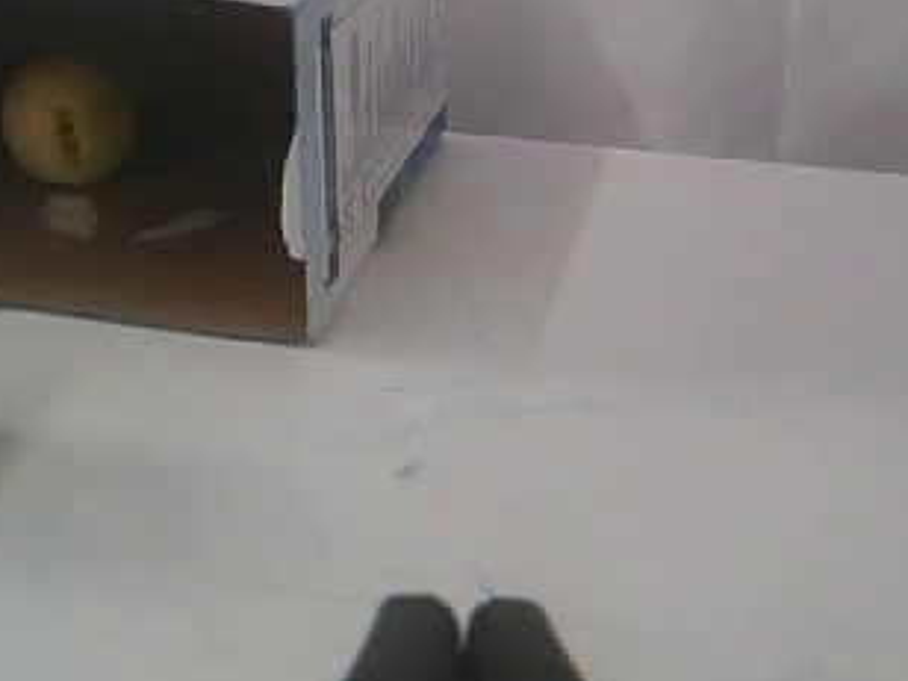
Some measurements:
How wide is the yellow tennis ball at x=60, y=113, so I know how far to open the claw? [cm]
roughly 5.8 centimeters
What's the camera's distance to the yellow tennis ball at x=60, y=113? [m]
roughly 0.653 meters
